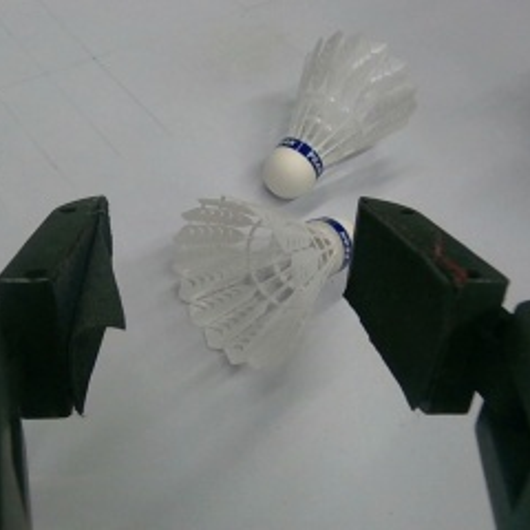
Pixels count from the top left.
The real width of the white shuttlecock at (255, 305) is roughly 57 mm.
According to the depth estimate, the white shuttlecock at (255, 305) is 202 mm from the camera.
